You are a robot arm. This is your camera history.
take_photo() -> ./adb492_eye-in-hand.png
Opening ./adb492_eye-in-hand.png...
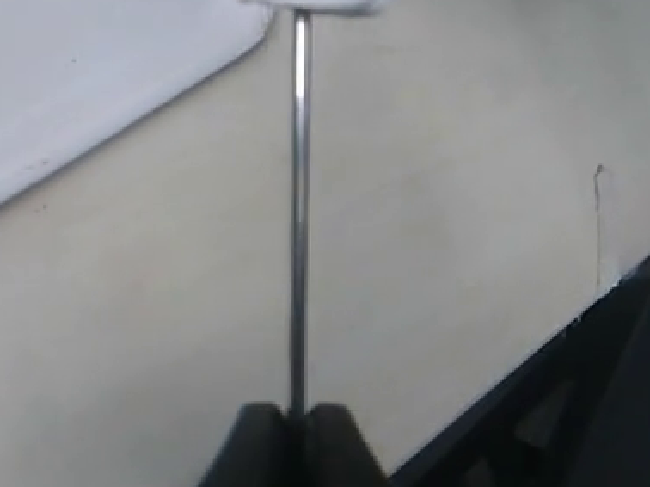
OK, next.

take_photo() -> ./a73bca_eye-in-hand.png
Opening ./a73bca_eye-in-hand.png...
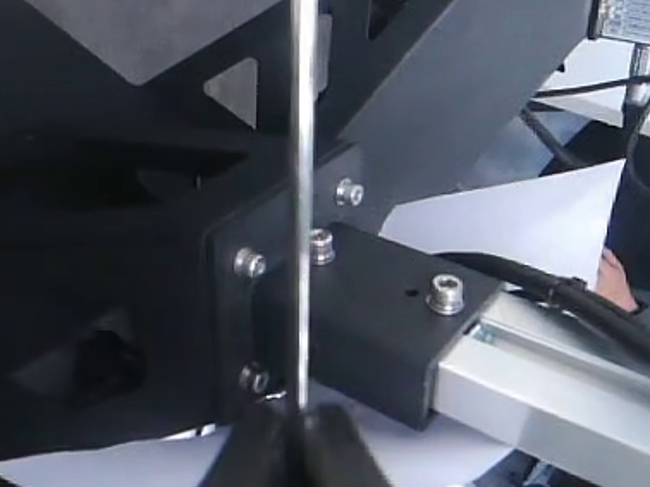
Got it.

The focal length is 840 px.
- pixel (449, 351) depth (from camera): 0.218 metres
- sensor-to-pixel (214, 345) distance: 0.241 metres
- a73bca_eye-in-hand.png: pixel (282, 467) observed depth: 0.098 metres
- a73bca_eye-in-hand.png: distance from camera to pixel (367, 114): 0.417 metres
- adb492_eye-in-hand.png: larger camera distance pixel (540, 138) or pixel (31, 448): pixel (540, 138)
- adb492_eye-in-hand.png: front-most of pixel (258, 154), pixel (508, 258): pixel (258, 154)
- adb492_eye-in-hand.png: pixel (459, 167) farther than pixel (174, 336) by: 0.119 metres
